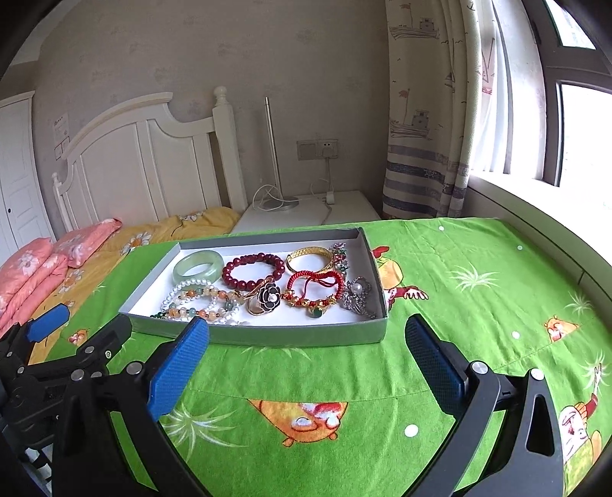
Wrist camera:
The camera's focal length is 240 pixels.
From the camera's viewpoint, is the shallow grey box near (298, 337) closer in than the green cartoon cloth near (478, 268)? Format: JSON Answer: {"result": true}
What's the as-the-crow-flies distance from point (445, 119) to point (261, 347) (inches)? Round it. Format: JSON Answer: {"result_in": 29}
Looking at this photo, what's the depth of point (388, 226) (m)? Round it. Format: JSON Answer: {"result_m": 0.38}
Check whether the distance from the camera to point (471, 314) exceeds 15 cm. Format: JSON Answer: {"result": true}
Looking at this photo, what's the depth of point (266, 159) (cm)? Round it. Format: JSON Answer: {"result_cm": 99}
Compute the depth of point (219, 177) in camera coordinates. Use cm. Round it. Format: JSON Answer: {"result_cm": 100}
